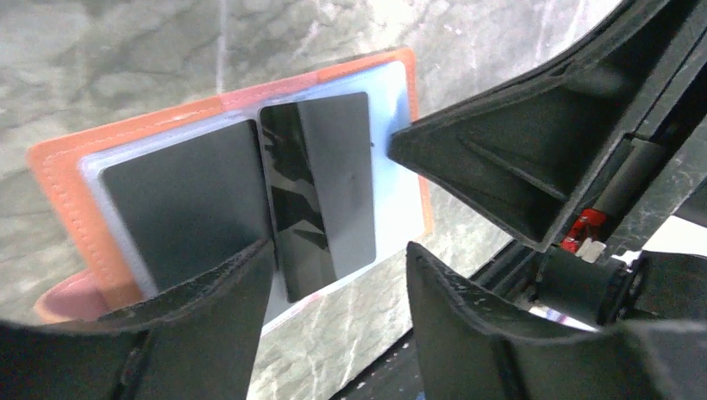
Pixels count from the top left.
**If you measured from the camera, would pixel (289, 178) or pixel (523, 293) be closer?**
Pixel (289, 178), I think.

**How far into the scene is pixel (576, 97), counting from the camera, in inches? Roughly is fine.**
Roughly 5 in.

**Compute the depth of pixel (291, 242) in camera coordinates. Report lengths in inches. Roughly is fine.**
Estimated at 7 in.

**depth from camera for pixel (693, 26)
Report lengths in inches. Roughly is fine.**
I'd estimate 4 in.

